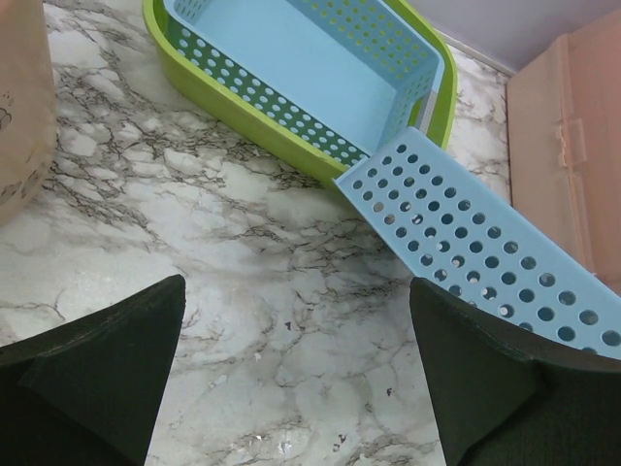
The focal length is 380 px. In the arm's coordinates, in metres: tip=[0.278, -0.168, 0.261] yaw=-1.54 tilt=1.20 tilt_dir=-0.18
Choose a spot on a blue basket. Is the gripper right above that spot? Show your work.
Blue basket: at (453, 232)
Going straight down, the gripper lands at: (182, 320)
Offset right in the picture ≈ 0.149 m
Offset up in the picture ≈ 0.055 m
Picture right, in the arm's axes = (cos(yaw), sin(yaw)) = (cos(-1.54), sin(-1.54)) = (0.031, -1.000)
Picture up, in the arm's axes = (-sin(yaw), cos(yaw)) = (1.000, 0.031)
Move = offset right × picture right + offset up × picture up = 0.149 × (0.031, -1.000) + 0.055 × (1.000, 0.031) = (0.060, -0.147) m
Target = tip + move = (0.278, -0.168) + (0.060, -0.147) = (0.338, -0.315) m
Distance to move = √(0.060² + (-0.147)²) = 0.159 m
Lined up (within 0.02 m)? 0.159 ≥ 0.02, so no
